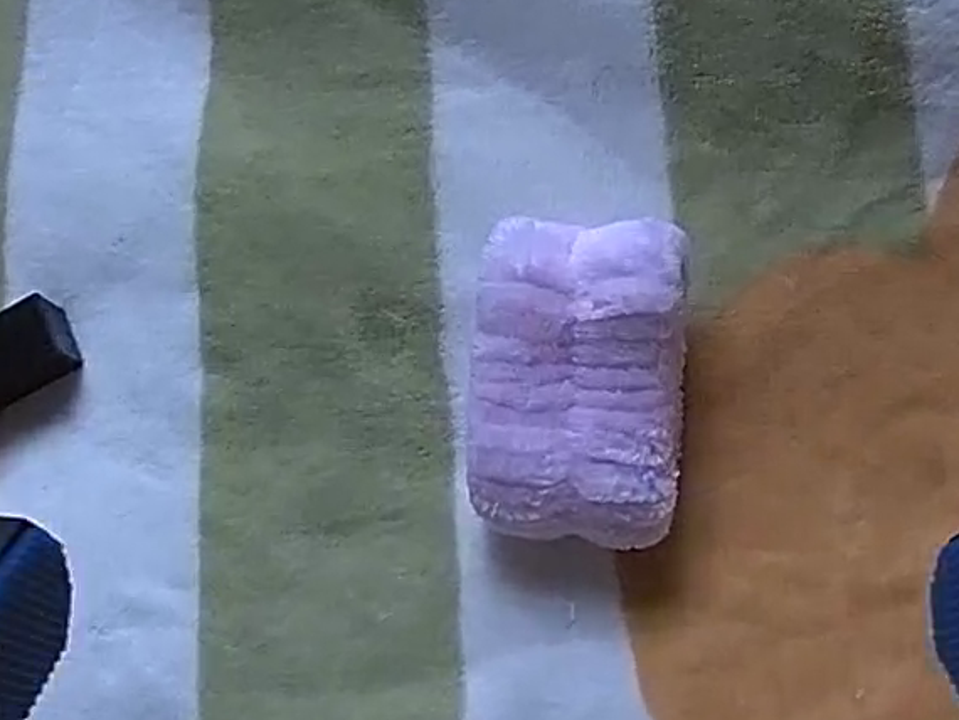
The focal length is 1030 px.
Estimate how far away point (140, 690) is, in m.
0.25
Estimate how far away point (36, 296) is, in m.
0.28
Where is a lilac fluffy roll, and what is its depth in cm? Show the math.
Position in the image: (577, 377)
Edge pixels: (567, 537), (579, 228)
Size in the image = sqrt((579 - 567)**2 + (537 - 228)**2) = 309 px
Physical size ~ 7.6 cm
Distance from the camera = focal length * physical size / size in the image = 1030 * 7.6 / 309 = 25.3 cm
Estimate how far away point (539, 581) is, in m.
0.26
